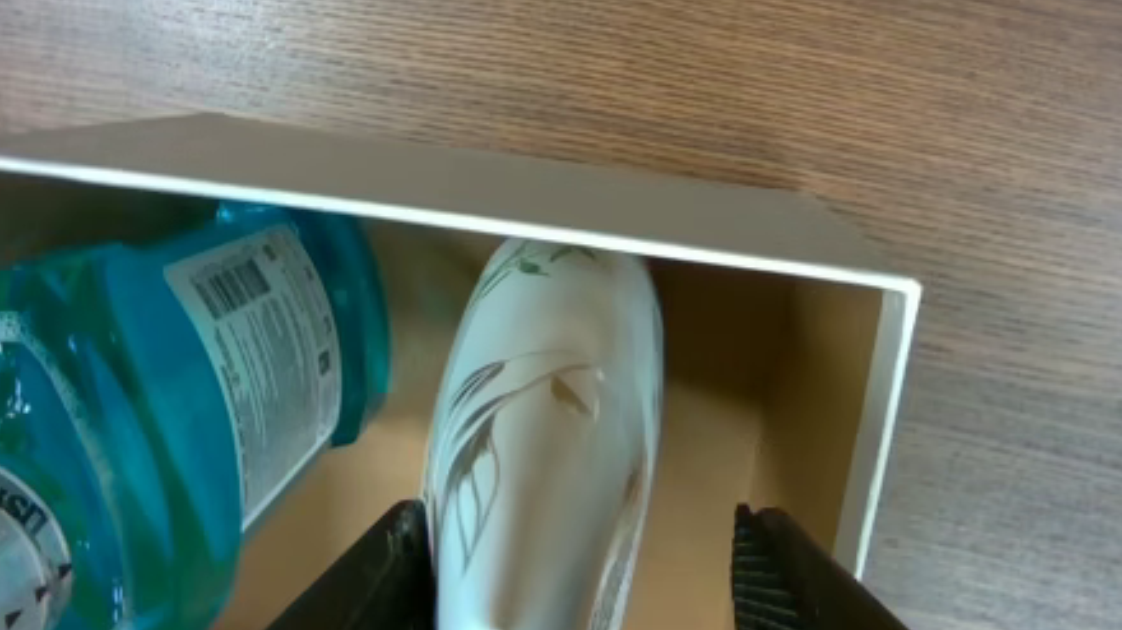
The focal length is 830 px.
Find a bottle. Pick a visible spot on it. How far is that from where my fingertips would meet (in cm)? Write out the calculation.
Where the fingertips would meet: at (602, 541), depth: about 9.5 cm
Bottle: at (156, 371), depth: about 14.1 cm
Ahead = object depth - fingertip depth = 14.1 - 9.5 = 4.6 cm
Right of the fingertips: about -7.6 cm
Down from the fingertips: about -1.2 cm
Total distance = sqrt(ahead^2 + right^2 + down^2) = sqrt(4.6^2 + (-7.6)^2 + (-1.2)^2) = 9.0 cm
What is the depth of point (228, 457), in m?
0.15
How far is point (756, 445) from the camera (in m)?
0.26
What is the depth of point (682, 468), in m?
0.26
